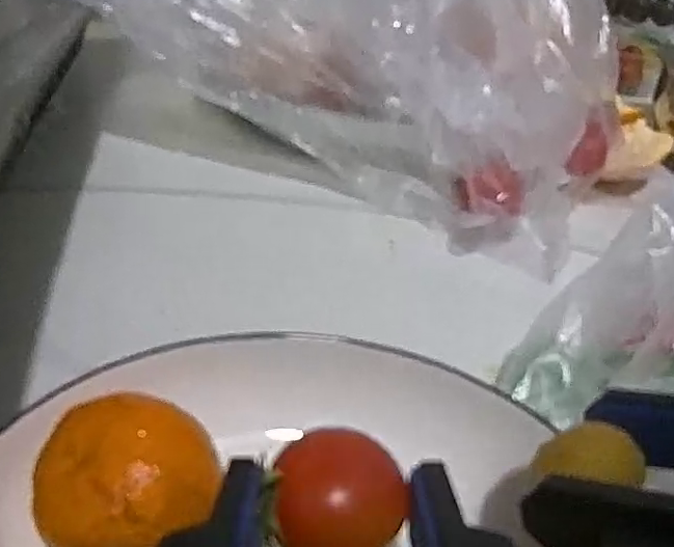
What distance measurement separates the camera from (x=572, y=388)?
0.610 feet

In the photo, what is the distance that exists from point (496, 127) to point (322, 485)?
0.203 m

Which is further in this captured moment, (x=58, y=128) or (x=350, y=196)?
(x=58, y=128)

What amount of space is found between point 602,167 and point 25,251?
281 mm

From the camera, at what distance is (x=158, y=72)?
0.388 metres

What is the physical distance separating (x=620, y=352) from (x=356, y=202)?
0.454 feet

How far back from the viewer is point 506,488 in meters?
0.155

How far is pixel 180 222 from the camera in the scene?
264mm

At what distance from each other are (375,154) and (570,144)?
98 mm

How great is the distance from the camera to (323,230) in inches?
10.74

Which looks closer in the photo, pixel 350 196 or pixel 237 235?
pixel 237 235

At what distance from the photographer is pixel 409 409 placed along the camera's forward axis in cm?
16.7

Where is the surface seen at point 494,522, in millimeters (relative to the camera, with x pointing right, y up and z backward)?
(41, -64, -153)

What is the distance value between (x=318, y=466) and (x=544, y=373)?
3.99 inches

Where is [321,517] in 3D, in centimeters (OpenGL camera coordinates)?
(-0.3, -4.3, -10.6)

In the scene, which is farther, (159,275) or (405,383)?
(159,275)

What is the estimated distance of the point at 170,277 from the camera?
0.779 feet

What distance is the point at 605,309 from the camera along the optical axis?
0.204 meters

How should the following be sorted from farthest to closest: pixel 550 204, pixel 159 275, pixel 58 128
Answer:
pixel 58 128
pixel 550 204
pixel 159 275

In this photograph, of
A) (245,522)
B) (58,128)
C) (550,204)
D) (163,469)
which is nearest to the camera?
(245,522)

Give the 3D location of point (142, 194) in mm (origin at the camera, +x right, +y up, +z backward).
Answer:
(-88, 37, -278)

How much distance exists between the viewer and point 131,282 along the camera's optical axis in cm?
23.2

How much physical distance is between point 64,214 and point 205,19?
0.106 metres
